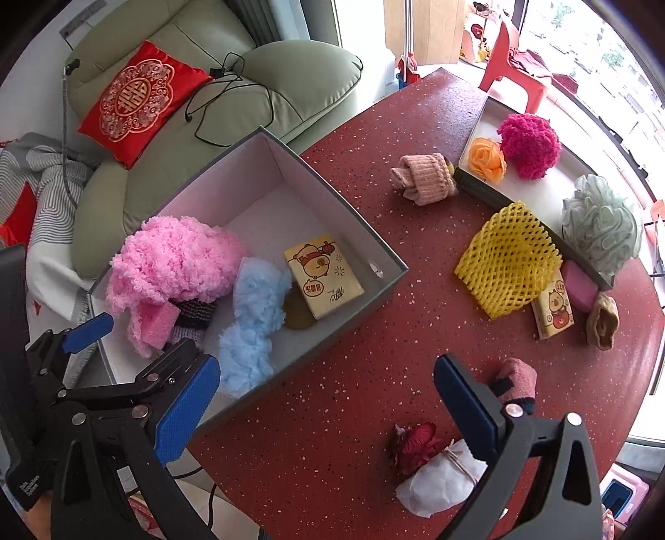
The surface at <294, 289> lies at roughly 0.260 meters from the camera.
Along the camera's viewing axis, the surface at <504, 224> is 0.223 meters out.
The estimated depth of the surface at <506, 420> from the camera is 0.060 meters.
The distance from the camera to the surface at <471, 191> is 0.267 meters.
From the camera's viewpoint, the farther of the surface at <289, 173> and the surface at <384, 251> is the surface at <289, 173>.
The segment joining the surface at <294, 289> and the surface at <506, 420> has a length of 0.223 meters.
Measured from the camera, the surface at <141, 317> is 0.210 meters away.
